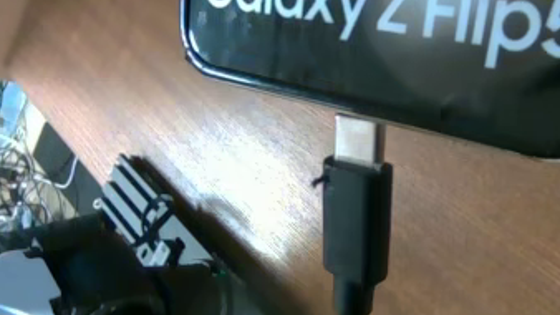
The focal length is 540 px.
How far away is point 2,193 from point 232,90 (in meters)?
2.240

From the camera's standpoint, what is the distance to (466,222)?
35.1 centimetres

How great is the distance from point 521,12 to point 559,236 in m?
0.297

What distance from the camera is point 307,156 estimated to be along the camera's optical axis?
0.449m

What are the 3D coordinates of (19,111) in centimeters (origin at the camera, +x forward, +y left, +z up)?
(242.9, 108.0, 19.0)

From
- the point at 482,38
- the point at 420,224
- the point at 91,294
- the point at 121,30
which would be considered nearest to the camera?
the point at 482,38

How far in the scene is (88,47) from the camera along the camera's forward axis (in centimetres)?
69.2

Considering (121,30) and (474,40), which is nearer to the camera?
(474,40)

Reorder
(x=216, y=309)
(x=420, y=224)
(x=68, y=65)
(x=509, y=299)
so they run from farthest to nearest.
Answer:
(x=68, y=65), (x=216, y=309), (x=420, y=224), (x=509, y=299)

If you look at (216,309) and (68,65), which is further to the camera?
(68,65)

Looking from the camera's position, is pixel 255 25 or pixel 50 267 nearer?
pixel 255 25

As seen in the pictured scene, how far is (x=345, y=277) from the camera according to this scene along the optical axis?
8.8 cm

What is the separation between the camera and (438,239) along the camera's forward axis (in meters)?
0.363

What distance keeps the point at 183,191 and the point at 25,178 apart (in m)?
2.018

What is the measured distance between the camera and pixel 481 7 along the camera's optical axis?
0.062 meters

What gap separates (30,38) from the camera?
79.5cm

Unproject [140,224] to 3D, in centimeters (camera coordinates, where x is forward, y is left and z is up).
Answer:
(53.6, 13.1, -6.4)

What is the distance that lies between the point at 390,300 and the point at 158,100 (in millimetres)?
335

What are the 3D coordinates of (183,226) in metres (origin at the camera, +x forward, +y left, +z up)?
(0.497, 0.084, -0.062)

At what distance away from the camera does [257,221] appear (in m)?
0.477

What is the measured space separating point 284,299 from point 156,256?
129 millimetres

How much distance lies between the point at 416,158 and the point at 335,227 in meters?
0.308

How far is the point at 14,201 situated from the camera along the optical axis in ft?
7.806
